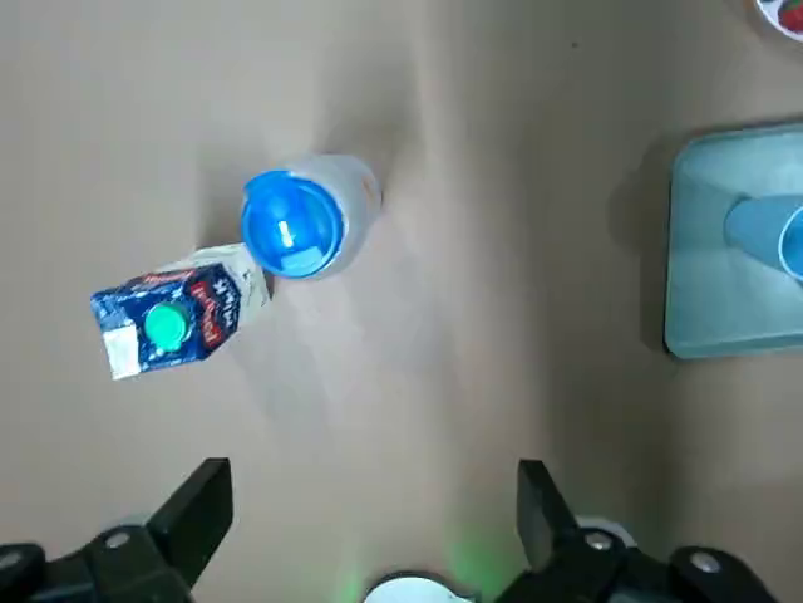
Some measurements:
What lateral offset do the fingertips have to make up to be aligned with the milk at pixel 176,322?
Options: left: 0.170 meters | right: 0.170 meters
left: 0.170 meters
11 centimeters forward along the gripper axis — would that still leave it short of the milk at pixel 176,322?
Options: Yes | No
Yes
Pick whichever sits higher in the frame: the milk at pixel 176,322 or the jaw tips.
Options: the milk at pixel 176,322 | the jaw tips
the milk at pixel 176,322
